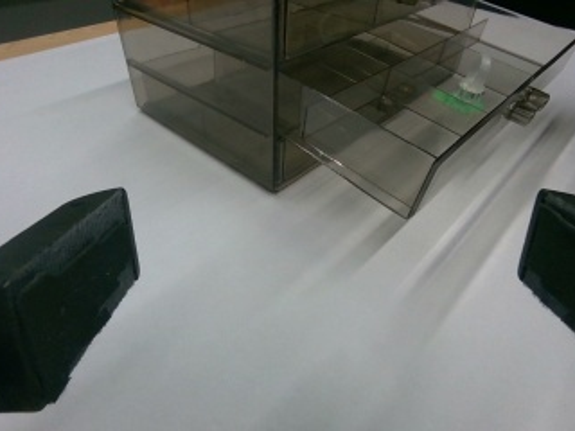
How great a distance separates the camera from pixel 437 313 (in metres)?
0.16

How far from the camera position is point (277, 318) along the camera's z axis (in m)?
0.16

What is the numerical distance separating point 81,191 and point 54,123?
8.2 cm

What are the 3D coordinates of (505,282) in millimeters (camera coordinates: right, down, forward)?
(101, 31, 177)

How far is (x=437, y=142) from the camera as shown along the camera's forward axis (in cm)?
26.0

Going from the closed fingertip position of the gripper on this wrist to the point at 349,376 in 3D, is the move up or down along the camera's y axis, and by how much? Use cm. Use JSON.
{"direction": "down", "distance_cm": 6.4}

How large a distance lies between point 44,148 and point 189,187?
100 mm

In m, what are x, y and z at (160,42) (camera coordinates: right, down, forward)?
(-0.071, -0.097, 0.220)

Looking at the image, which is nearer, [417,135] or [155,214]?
[155,214]

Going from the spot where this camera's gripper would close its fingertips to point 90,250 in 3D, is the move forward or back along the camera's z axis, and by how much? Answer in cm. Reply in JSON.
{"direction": "back", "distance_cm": 3.4}

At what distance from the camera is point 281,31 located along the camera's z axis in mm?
163

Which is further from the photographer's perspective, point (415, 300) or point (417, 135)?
point (417, 135)

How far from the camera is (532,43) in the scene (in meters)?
0.28

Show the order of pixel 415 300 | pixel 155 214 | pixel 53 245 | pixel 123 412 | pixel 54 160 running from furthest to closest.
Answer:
1. pixel 54 160
2. pixel 155 214
3. pixel 415 300
4. pixel 123 412
5. pixel 53 245

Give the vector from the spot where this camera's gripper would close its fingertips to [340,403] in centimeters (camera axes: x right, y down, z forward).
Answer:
(1.0, 7.1, 2.9)

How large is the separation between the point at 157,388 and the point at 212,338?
26mm

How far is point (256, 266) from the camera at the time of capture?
0.18 meters

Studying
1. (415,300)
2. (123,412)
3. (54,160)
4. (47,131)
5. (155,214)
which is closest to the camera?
(123,412)

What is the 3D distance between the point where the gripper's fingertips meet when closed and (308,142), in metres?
0.08

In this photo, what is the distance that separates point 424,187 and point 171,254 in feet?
0.38

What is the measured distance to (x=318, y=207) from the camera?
0.21m

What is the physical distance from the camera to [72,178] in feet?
0.73

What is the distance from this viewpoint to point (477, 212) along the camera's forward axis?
212 mm

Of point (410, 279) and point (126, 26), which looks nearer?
point (410, 279)

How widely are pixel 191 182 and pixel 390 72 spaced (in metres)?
0.14

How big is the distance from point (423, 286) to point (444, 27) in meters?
0.21

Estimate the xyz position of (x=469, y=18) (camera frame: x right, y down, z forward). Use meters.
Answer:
(0.146, -0.158, 0.306)
